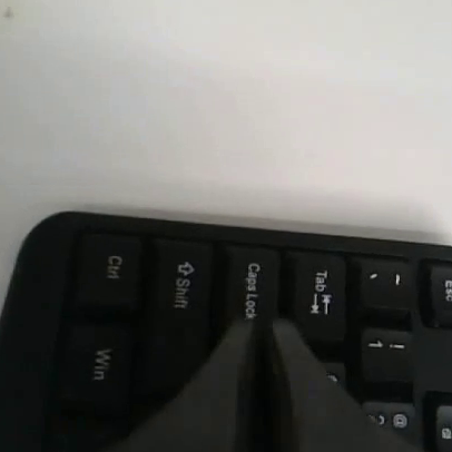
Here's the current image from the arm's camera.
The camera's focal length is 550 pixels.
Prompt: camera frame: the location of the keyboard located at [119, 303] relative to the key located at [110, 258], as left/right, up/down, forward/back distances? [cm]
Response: 0.3 to the right, 1.1 down, 0.3 back

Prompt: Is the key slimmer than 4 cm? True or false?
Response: true

